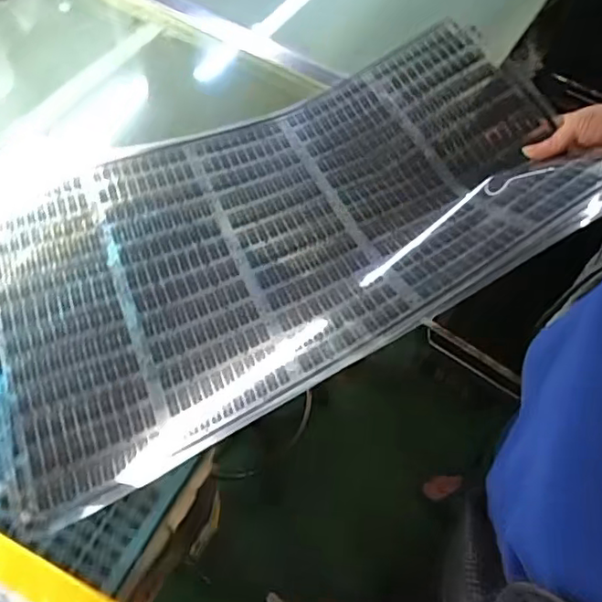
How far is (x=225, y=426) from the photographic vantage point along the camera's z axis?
490 mm

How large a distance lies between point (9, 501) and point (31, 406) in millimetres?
77

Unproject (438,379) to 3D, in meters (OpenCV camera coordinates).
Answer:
(0.311, 0.172, 1.354)

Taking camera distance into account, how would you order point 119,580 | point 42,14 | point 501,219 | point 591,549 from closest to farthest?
1. point 591,549
2. point 119,580
3. point 501,219
4. point 42,14

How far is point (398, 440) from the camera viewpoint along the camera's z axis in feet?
4.31

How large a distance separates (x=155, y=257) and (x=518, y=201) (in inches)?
14.13

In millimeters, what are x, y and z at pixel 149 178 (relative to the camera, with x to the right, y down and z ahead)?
(-170, -138, 658)

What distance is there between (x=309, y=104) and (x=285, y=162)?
97 mm

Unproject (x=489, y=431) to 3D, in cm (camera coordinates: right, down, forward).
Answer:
(41.0, 28.0, 132.1)

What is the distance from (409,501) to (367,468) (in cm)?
10.9

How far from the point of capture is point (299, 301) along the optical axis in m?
0.57

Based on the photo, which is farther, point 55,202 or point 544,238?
point 55,202

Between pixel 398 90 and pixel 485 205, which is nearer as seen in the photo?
pixel 485 205

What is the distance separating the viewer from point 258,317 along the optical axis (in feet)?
1.86

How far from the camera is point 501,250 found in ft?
1.64

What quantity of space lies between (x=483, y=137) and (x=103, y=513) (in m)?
0.51

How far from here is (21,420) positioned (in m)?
0.52

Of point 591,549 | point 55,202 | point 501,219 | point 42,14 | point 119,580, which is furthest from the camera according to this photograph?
point 42,14

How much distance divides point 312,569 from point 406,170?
88.0cm

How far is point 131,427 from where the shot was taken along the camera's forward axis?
520 mm

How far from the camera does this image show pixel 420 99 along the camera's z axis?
0.67 metres

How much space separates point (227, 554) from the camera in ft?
3.85

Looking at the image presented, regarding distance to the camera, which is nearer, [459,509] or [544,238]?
[544,238]
